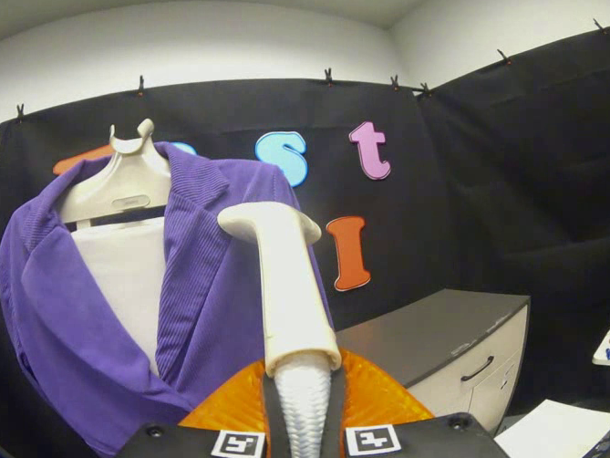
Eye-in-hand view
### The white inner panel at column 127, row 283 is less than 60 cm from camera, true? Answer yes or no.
Yes

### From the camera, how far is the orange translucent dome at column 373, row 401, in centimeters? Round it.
Looks like 8 cm.

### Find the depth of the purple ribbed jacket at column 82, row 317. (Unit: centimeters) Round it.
The depth is 26 cm.

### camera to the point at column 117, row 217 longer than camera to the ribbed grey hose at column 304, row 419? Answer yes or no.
Yes

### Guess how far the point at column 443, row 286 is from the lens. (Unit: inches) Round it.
Maybe 54 in.

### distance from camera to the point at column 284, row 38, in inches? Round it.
Depth: 61 in.

